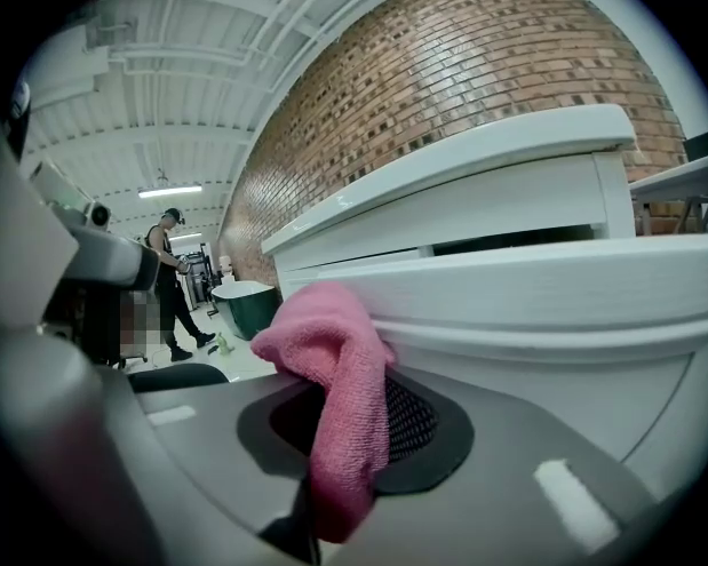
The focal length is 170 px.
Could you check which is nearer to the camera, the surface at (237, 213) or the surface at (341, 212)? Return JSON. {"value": "surface at (341, 212)"}
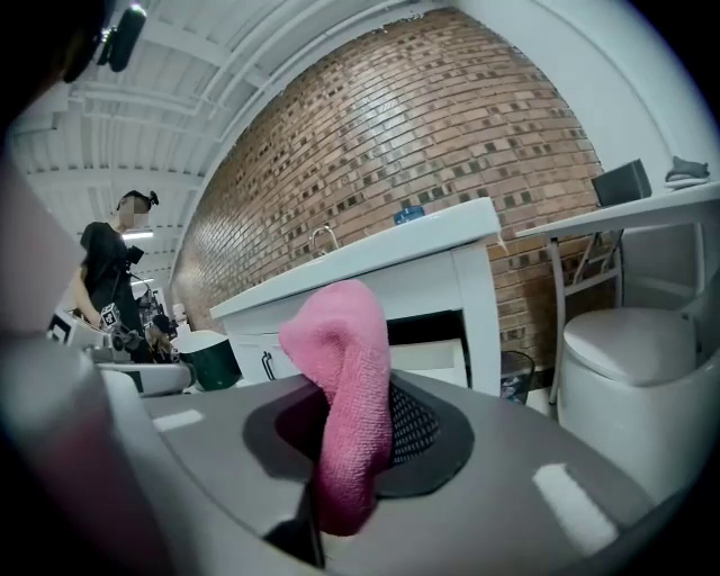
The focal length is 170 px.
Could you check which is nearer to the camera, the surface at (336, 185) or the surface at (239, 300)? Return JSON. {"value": "surface at (239, 300)"}
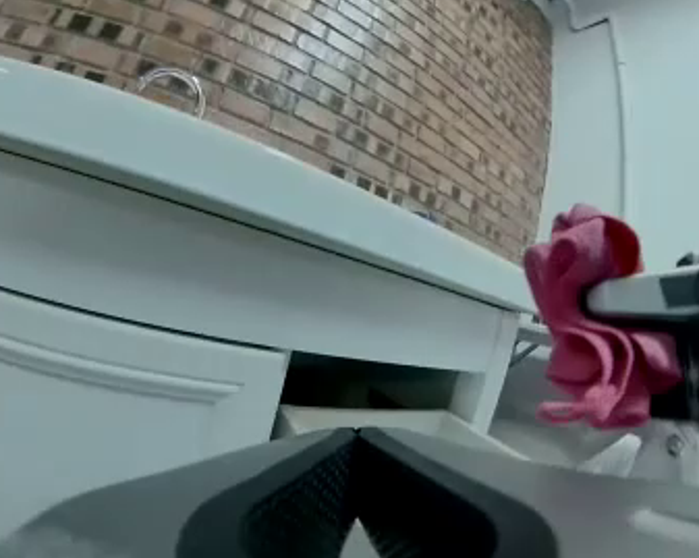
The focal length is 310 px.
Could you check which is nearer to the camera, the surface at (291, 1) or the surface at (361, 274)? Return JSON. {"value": "surface at (361, 274)"}
